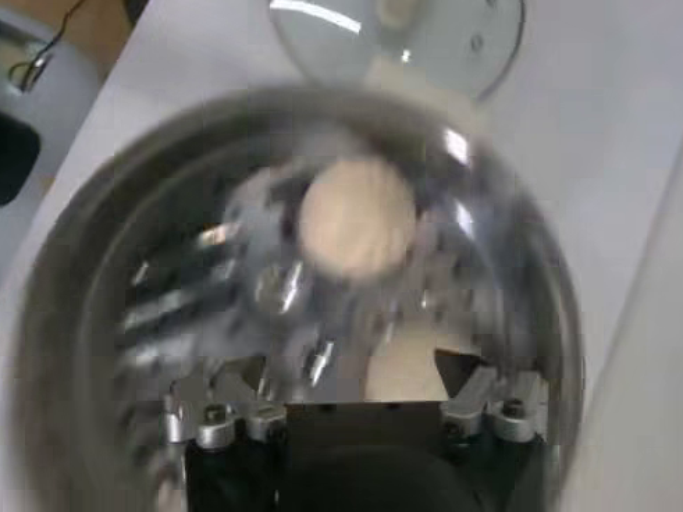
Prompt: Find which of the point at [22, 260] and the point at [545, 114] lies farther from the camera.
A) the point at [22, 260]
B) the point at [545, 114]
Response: B

